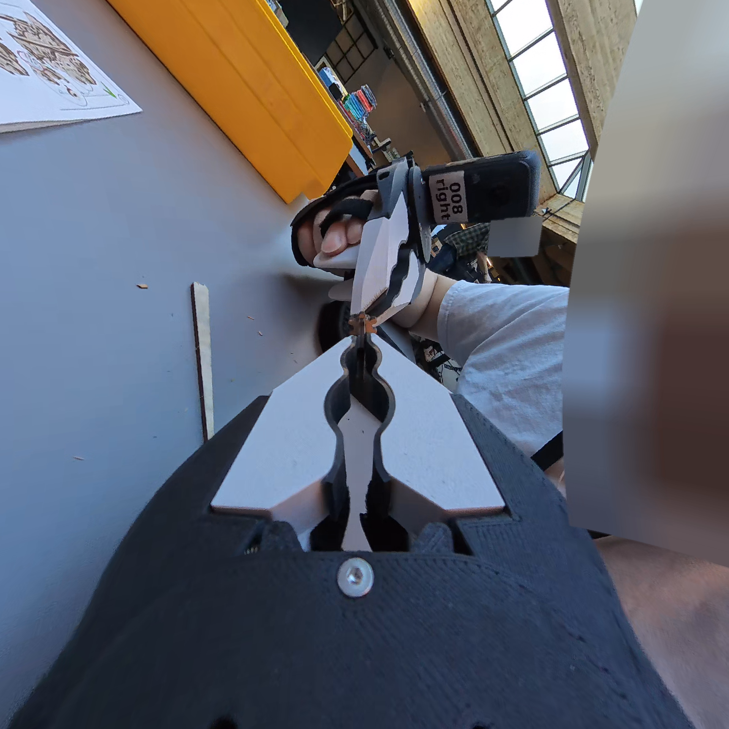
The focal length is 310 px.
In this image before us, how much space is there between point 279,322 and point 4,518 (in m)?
0.17

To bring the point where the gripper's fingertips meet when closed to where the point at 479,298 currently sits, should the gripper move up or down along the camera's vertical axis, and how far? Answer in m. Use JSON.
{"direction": "up", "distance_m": 0.076}

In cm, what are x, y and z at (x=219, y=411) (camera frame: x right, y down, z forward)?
(-6.8, 2.2, 14.3)

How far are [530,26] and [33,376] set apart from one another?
22.906ft

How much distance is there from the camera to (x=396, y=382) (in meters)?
0.10

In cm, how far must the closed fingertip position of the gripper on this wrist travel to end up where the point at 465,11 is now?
738.2

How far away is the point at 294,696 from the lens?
39 millimetres

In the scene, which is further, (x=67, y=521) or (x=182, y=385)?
(x=182, y=385)

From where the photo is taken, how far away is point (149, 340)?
5.23 inches

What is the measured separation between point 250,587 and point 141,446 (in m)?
0.09

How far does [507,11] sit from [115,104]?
7.10m

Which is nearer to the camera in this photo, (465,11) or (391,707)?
(391,707)

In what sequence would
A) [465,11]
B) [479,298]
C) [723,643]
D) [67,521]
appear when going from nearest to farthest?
1. [67,521]
2. [723,643]
3. [479,298]
4. [465,11]

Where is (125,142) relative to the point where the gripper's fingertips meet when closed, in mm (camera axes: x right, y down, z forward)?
(-147, -122, 36)

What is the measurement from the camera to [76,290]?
0.12 metres

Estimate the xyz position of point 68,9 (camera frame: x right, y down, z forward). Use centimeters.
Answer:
(-20.5, -24.7, 21.3)

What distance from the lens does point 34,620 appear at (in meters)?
0.07

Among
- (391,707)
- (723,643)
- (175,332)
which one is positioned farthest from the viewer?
(723,643)

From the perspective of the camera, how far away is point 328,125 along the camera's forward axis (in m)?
0.31

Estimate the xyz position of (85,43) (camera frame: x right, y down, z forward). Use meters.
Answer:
(-0.190, -0.219, 0.209)

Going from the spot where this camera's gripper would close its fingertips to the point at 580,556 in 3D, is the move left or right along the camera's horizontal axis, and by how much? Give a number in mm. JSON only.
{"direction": "right", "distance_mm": 40}

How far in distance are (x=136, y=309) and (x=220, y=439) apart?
95 millimetres

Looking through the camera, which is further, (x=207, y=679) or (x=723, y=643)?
(x=723, y=643)

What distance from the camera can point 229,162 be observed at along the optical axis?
0.30m

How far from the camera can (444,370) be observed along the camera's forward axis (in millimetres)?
3463

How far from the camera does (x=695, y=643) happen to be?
0.597 ft

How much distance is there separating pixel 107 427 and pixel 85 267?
0.07 metres
